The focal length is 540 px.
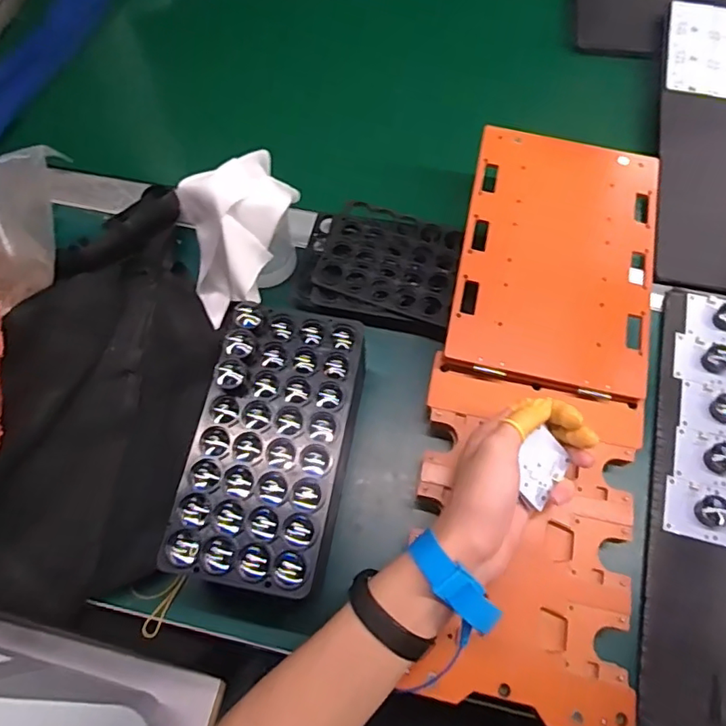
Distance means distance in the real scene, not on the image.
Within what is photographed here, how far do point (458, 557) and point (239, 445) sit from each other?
16.2 cm

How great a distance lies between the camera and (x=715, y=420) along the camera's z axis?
45.3 centimetres

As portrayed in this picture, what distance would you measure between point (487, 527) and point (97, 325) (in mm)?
361

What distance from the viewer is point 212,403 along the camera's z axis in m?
0.388

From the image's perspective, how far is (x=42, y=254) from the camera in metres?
0.482

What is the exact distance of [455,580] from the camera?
1.067ft

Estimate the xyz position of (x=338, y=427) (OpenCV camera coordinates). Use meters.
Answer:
(-0.017, 0.045, 0.380)

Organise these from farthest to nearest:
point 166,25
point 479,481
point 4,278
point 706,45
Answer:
point 166,25 → point 706,45 → point 4,278 → point 479,481

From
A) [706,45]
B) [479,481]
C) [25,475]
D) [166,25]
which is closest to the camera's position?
[479,481]

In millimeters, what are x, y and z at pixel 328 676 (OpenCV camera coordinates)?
(-20, 188, 324)

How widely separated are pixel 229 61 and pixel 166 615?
2.535 feet

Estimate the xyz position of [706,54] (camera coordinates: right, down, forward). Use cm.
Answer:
(37.6, -33.8, 59.4)

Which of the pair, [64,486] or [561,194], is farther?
[561,194]

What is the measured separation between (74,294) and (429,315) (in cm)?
31.8

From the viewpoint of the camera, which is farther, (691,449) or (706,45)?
(706,45)

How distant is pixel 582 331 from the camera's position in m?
0.440

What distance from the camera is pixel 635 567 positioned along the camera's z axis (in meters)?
0.419

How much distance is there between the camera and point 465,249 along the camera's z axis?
0.459 metres

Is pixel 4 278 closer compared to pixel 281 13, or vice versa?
pixel 4 278

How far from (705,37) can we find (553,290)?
1.319ft

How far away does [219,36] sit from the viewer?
80.1 cm

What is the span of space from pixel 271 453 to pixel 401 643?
0.145 meters

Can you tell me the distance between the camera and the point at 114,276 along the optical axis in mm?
488
